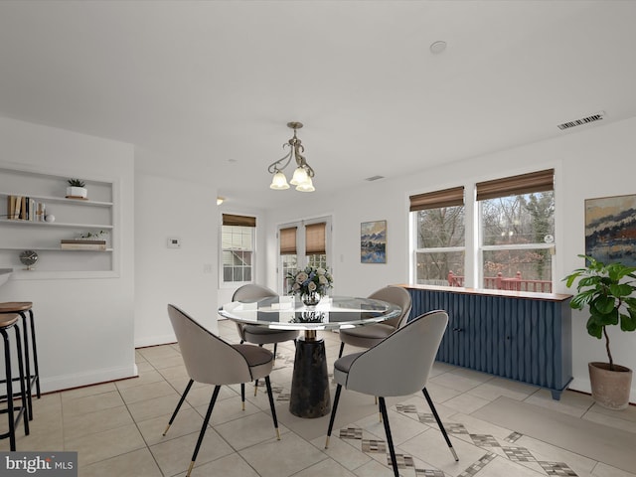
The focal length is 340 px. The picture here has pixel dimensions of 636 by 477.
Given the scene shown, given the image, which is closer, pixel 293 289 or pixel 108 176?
pixel 293 289

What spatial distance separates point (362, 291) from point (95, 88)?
4259 millimetres

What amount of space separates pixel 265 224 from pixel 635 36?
22.0 feet

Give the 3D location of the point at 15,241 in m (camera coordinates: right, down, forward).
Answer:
(-2.78, 0.03, 3.16)

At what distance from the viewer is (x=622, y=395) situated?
2.84m

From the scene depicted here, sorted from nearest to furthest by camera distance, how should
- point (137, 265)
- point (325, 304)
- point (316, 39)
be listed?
point (316, 39), point (325, 304), point (137, 265)

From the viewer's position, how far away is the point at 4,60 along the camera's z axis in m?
2.16

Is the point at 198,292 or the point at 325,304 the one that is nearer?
the point at 325,304

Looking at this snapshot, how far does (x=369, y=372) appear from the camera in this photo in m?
2.02

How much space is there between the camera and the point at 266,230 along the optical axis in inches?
310

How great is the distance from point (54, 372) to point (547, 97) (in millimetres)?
4860

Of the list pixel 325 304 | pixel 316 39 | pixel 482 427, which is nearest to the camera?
pixel 316 39

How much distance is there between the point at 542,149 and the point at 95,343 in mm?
4960

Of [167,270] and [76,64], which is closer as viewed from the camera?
[76,64]

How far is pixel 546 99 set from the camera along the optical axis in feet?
8.77

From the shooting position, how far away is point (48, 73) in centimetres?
231

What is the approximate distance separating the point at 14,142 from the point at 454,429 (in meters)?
4.39

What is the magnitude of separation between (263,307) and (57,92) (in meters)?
2.28

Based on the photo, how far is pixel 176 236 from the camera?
5215 millimetres

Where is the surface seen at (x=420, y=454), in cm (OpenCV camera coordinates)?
(65, 136, 216)

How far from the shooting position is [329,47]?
202cm

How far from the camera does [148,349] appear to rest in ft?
15.6

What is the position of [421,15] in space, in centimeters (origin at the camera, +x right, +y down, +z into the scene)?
(53, -114, 176)
